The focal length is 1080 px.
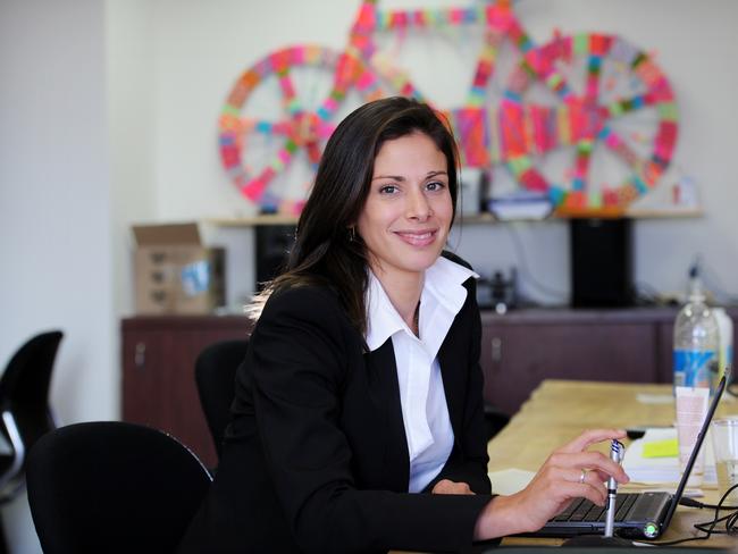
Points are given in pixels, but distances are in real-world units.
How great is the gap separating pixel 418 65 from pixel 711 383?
2676mm

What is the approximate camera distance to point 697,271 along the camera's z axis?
4.78m

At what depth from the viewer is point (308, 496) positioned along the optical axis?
1.49 m

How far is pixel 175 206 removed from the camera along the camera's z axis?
202 inches

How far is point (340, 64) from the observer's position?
16.2 feet

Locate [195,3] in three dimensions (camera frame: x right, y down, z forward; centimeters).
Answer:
(-82, -129, 511)

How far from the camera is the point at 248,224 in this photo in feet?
16.1

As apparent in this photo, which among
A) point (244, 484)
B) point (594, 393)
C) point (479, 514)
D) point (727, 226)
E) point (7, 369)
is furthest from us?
point (727, 226)

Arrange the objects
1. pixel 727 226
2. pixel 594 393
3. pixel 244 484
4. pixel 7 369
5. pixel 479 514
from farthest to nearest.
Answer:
pixel 727 226 → pixel 7 369 → pixel 594 393 → pixel 244 484 → pixel 479 514

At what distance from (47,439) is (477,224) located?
3.49 meters

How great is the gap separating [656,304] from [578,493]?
3.39m

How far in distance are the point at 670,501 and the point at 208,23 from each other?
3.98 metres

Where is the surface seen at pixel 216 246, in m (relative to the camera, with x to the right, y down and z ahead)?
(-0.71, -0.14, 5.01)

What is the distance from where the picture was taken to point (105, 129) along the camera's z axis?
4629 millimetres

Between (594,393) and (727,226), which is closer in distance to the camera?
(594,393)

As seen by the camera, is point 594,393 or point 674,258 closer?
point 594,393

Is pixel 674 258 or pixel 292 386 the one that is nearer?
pixel 292 386

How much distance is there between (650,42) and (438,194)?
327 centimetres

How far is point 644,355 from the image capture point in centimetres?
441

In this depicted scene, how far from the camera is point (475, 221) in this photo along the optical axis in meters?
4.81

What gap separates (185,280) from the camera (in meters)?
4.72

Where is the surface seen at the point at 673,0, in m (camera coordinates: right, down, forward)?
(1.35, -1.23, 4.80)

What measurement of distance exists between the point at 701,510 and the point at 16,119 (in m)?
3.84
